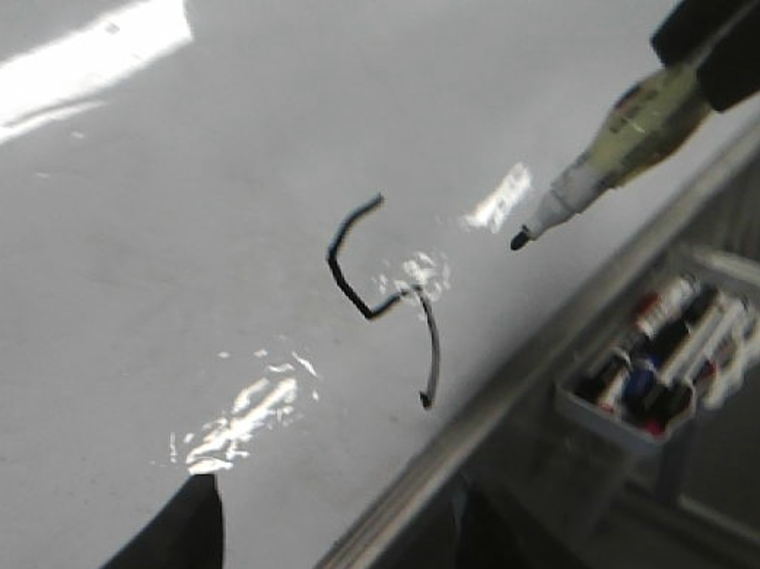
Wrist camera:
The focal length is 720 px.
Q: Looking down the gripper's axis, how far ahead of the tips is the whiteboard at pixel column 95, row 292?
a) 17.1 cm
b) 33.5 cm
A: a
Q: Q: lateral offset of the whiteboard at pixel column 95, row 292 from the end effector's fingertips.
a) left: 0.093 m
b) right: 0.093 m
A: a
